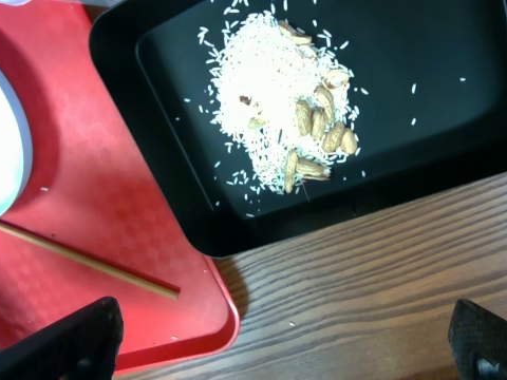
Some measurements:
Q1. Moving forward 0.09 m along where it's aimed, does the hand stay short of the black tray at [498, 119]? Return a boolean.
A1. true

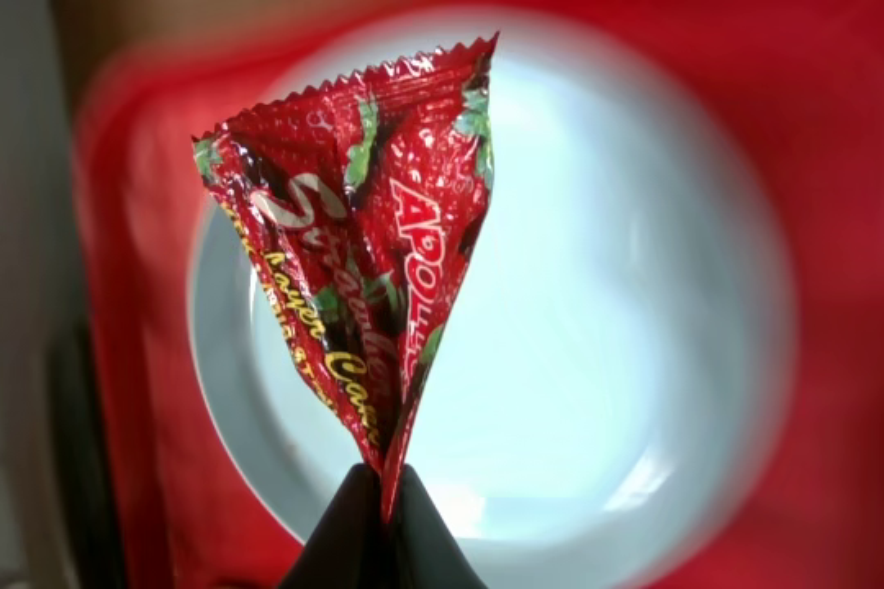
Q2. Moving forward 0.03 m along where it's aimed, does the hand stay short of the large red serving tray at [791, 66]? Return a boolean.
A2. true

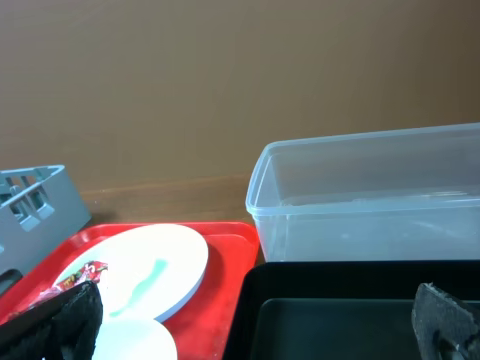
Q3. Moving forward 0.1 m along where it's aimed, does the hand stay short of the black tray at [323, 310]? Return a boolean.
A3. true

